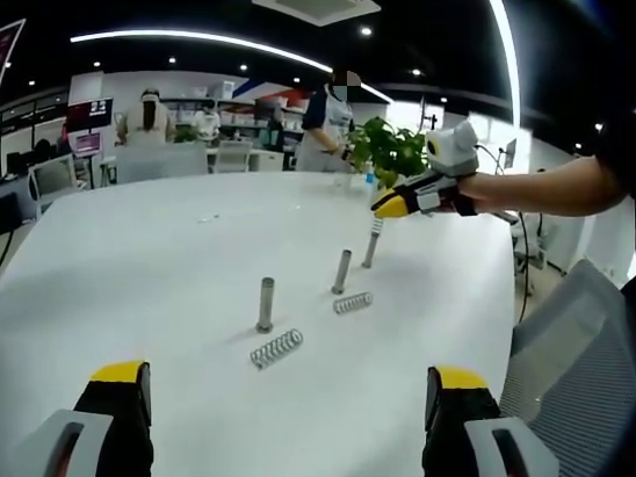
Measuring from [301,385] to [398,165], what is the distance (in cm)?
82.5

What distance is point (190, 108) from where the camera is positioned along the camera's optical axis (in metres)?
4.133

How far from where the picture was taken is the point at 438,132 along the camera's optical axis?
30.3 centimetres

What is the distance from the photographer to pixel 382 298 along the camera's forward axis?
313 mm

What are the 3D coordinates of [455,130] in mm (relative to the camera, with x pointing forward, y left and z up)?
(282, -195, 153)

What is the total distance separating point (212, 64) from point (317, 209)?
5.369 metres

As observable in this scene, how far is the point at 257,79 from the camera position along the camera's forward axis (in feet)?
15.247

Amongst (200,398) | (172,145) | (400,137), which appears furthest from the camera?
(172,145)

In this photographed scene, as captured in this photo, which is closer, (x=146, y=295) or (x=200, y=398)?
(x=200, y=398)

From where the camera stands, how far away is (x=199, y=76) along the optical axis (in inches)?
155.22

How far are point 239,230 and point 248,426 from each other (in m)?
0.376

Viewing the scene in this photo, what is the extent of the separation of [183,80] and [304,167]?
4.466 metres

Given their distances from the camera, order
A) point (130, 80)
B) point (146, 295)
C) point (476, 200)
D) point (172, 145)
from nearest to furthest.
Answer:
point (146, 295) → point (476, 200) → point (172, 145) → point (130, 80)

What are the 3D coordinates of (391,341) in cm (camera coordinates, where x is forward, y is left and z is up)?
(23.6, -8.0, -10.8)

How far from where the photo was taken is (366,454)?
118 mm

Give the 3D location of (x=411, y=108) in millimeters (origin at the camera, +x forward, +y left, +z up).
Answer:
(4791, -2185, 2991)

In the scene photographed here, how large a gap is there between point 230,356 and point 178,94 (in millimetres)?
5548

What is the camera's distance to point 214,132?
11.379 feet

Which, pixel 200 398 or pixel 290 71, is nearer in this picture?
pixel 200 398

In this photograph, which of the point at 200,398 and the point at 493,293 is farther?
the point at 493,293

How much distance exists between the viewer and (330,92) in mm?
1378

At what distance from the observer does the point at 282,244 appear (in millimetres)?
426

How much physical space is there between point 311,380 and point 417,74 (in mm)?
5613
